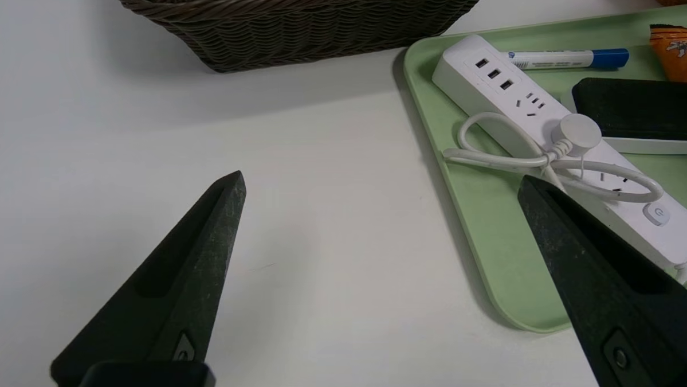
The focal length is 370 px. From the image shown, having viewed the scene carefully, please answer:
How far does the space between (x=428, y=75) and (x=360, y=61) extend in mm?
64

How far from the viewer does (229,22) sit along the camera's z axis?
24.9cm

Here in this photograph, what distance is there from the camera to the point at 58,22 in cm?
33.9

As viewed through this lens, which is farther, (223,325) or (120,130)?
(120,130)

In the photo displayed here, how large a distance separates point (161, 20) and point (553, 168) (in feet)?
0.934

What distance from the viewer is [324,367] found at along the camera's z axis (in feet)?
0.773

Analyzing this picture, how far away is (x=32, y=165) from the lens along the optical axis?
0.281 metres

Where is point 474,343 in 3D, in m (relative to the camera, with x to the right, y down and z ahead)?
(0.089, 0.102, 0.247)

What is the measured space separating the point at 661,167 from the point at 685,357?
337 millimetres

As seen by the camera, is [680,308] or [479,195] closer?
[680,308]

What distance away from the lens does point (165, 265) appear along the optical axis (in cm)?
8.3

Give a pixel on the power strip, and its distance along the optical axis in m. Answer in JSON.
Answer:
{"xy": [558, 143], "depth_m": 0.263}

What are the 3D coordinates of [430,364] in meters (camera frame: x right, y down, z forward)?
(0.057, 0.113, 0.240)

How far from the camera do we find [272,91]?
322 millimetres

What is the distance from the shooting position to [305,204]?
0.922 feet

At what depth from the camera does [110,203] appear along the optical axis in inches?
10.72

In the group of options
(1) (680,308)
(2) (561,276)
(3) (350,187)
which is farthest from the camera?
(3) (350,187)

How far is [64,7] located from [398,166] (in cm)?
34.3
